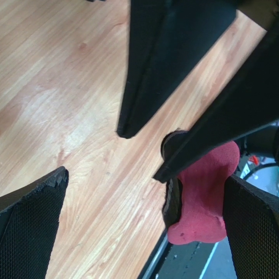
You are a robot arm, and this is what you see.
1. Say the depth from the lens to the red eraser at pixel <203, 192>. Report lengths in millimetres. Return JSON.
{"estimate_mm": 132}
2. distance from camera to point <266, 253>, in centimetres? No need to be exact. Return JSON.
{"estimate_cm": 9}
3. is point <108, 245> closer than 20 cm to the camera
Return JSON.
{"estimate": false}
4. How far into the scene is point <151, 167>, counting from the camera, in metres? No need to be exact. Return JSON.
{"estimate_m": 0.34}
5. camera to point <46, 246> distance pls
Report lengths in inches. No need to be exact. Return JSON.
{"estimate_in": 5}
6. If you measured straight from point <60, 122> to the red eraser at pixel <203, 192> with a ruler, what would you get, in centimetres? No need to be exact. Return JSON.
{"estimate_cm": 16}
